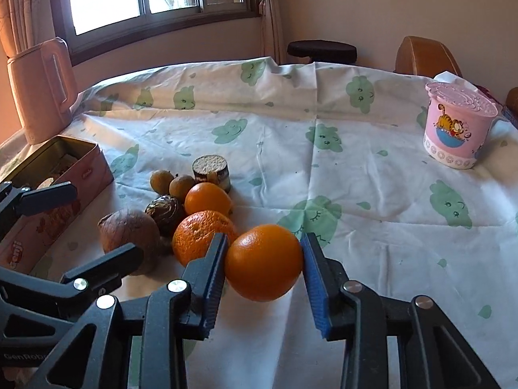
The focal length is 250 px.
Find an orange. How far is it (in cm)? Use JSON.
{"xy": [264, 260], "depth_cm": 10.0}
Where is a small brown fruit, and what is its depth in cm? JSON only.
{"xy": [180, 186], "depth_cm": 20.7}
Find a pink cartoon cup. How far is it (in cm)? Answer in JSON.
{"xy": [460, 119], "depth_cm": 20.1}
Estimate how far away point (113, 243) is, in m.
0.134
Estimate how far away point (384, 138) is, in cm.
28.8
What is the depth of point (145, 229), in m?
0.150
